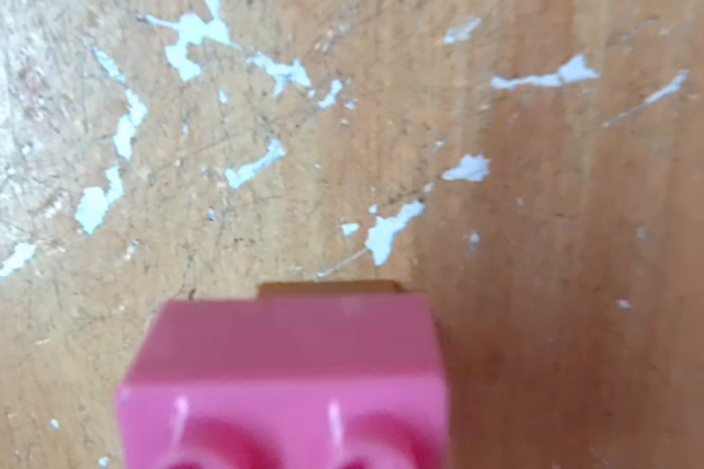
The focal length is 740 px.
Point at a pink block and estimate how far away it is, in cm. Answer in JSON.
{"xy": [280, 403], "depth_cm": 7.1}
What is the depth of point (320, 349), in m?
0.076
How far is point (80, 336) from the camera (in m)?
0.175
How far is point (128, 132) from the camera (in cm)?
15.8
